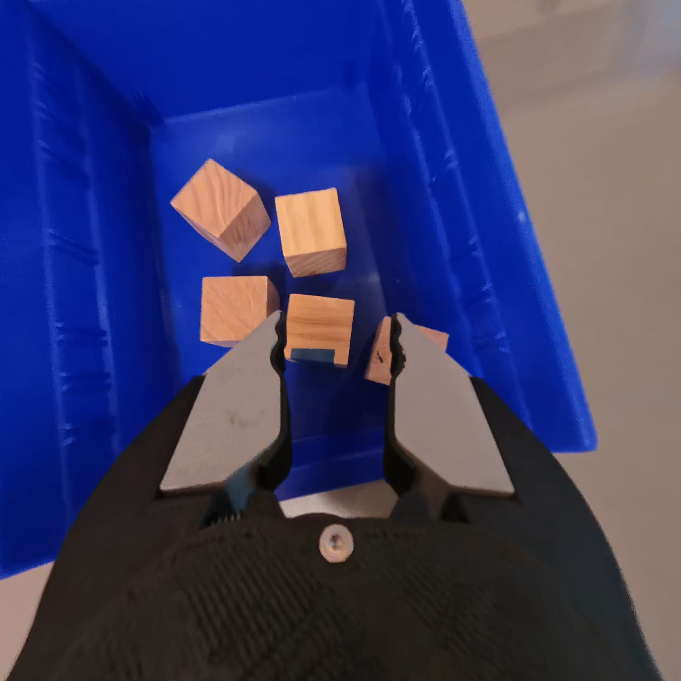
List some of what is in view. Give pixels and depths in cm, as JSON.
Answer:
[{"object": "cube", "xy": [318, 326], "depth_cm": 16.9}]

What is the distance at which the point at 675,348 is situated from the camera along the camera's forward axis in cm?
20.8

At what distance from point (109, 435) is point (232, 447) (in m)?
0.120

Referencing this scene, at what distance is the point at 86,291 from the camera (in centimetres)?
15.2

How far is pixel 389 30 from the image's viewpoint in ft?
0.589

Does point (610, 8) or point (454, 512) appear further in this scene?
point (610, 8)

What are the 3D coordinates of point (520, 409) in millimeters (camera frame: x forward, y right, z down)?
(129, 80, 31)

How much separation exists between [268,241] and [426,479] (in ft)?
0.651

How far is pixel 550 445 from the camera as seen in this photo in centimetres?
11.6

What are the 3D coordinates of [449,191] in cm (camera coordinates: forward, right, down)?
(15.1, 5.7, -7.7)

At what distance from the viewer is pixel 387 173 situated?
222 millimetres

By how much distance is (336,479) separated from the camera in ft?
0.501

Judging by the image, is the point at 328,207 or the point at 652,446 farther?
the point at 652,446

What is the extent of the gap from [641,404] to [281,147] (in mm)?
323

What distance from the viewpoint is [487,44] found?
0.240 metres

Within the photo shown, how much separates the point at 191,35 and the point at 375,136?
13.2cm

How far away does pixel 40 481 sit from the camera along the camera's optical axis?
0.374 feet

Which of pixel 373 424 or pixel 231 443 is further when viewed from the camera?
pixel 373 424
